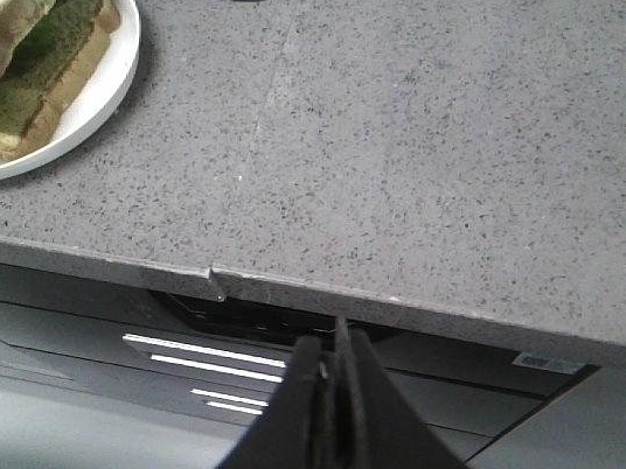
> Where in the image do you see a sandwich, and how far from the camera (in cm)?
(11, 36), 30.3 cm
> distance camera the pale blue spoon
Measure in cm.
Not found.
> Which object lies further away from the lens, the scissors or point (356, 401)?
Not in the image.
